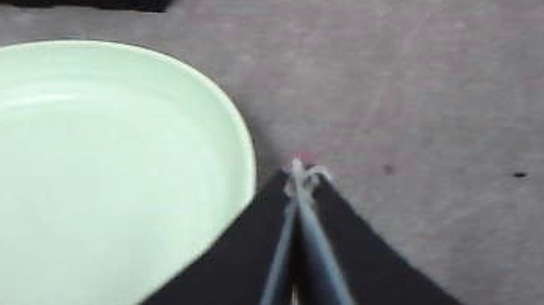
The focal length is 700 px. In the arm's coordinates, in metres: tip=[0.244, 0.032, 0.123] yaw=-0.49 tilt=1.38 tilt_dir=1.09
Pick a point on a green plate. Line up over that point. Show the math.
Green plate: pixel (11, 193)
Going straight down, the gripper lands: below the image
Error right in the image: about -0.127 m
Error up in the image: about 0.118 m
Image right, in the arm's axes = (cos(yaw), sin(yaw)) = (cos(-0.49), sin(-0.49)) = (0.882, -0.471)
Image up, in the arm's axes = (-sin(yaw), cos(yaw)) = (0.471, 0.882)
Move = error right * image right + error up * image up = -0.127 * (0.882, -0.471) + 0.118 * (0.471, 0.882) = (-0.056, 0.164) m
Goal = tip + move = (0.244, 0.032) + (-0.056, 0.164) = (0.188, 0.196) m
Distance to move = sqrt((-0.056)^2 + 0.164^2) = 0.173 m
Lined up before the move (within 0.02 m)? 0.173 >= 0.02, so no
